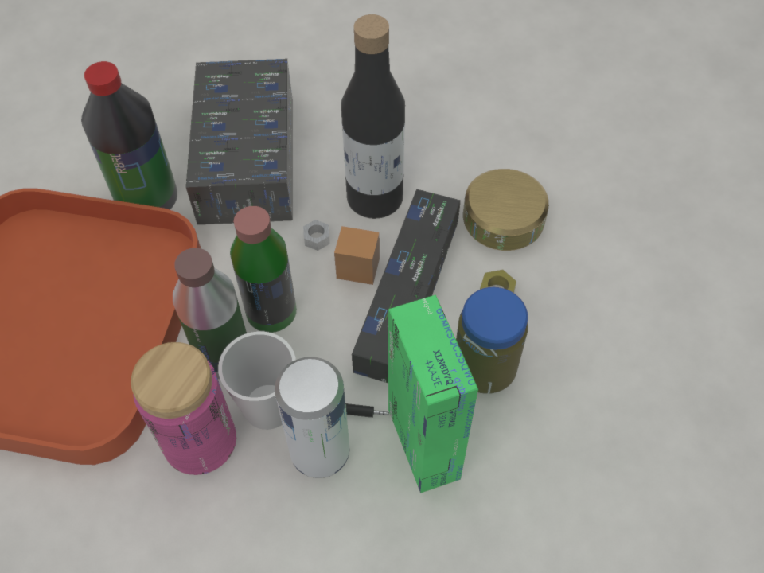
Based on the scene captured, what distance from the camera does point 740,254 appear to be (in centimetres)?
90.7

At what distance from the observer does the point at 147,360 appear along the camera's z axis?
2.285 feet

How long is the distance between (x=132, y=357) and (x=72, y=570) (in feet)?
0.65

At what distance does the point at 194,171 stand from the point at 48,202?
0.544 feet

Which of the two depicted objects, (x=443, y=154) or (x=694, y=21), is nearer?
(x=443, y=154)

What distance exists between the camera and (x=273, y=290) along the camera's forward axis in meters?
0.80

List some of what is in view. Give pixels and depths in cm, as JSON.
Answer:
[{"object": "box", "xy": [241, 140], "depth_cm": 90.8}]

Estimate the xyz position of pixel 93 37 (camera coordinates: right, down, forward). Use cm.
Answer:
(-34.8, -30.0, 108.1)

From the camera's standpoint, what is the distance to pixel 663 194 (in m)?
0.95

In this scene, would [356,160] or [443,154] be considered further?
[443,154]

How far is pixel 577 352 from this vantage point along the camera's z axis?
848 millimetres

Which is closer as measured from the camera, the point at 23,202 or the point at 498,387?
the point at 498,387

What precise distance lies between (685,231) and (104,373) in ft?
1.95

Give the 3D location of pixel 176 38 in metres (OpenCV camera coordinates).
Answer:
(-0.248, -0.299, 1.079)

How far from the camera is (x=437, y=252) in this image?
864 mm

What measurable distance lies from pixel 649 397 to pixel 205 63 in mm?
573

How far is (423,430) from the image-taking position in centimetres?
66.9

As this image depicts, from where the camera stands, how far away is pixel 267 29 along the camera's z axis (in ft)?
3.56
